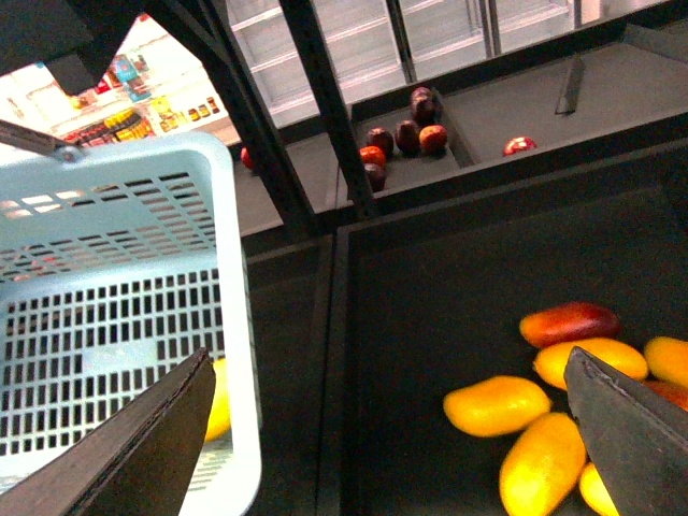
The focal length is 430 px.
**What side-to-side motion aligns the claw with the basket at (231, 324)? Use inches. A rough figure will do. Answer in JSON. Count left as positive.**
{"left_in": 4}

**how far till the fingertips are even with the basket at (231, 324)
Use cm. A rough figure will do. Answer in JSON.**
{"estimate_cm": 17}

